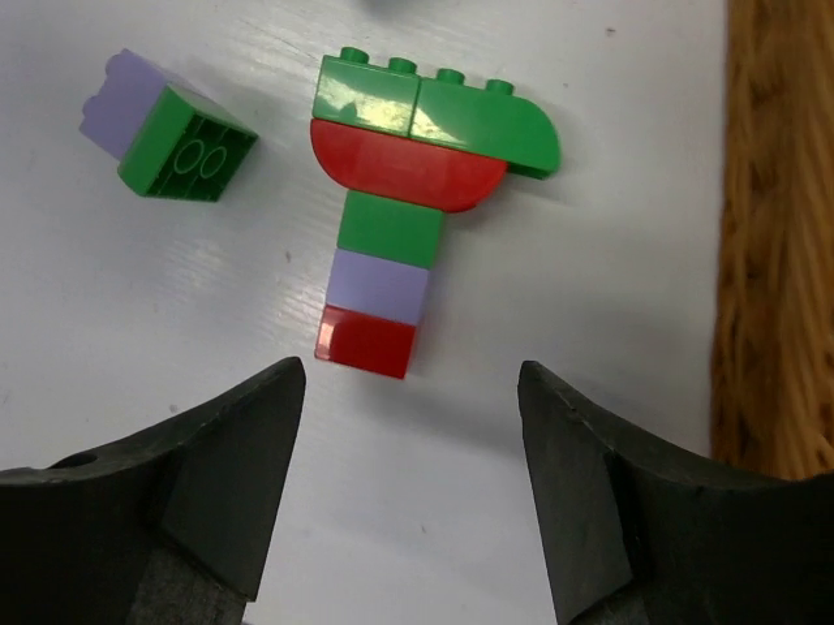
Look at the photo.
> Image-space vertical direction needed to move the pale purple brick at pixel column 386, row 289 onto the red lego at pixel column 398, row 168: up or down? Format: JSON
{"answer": "up"}
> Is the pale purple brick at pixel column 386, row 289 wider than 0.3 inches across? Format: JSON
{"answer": true}
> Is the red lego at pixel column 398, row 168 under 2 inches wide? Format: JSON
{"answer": true}
